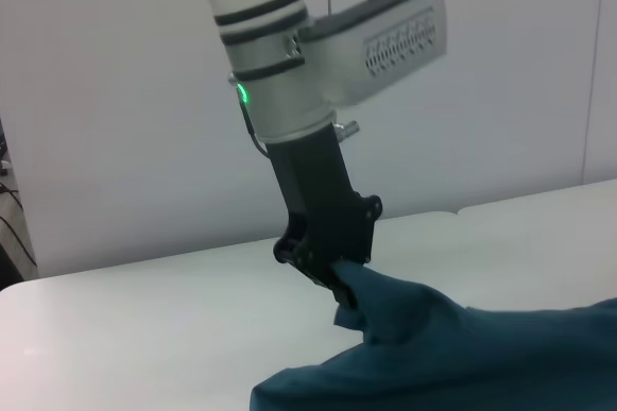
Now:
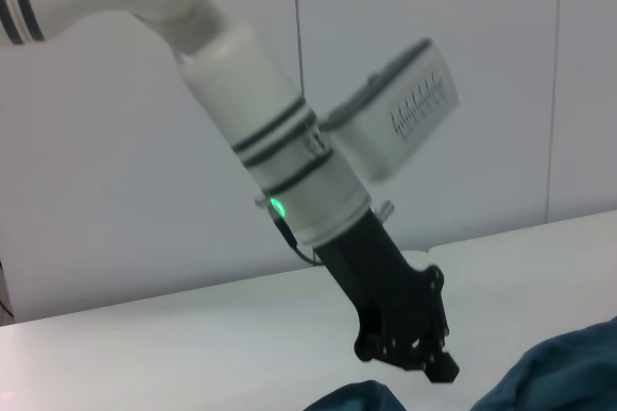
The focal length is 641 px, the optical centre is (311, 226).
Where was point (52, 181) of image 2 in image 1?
[72, 135]
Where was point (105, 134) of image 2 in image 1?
[125, 88]
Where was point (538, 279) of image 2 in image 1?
[571, 245]
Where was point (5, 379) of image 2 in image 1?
[27, 335]
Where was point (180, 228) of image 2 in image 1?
[201, 186]
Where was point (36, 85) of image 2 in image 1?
[55, 36]
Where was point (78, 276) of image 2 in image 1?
[99, 233]
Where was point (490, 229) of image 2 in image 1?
[521, 192]
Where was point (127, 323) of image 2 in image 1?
[149, 281]
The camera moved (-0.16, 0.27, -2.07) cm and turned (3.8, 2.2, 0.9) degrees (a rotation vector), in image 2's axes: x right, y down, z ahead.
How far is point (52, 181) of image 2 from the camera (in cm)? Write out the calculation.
Same point in image 1: (72, 135)
Lens distortion: small
Corrected for the turn = (72, 135) rotated by (-3.8, -2.2, -0.9) degrees = (44, 181)
Parallax in x = 44 − 52 = -8 px, too small to triangulate
Depth by eye ≈ 77.2 cm
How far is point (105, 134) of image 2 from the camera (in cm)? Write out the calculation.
Same point in image 1: (125, 88)
Lens distortion: small
Corrected for the turn = (125, 88) rotated by (-3.8, -2.2, -0.9) degrees = (99, 134)
Parallax in x = 99 − 105 = -6 px, too small to triangulate
Depth by eye ≈ 76.8 cm
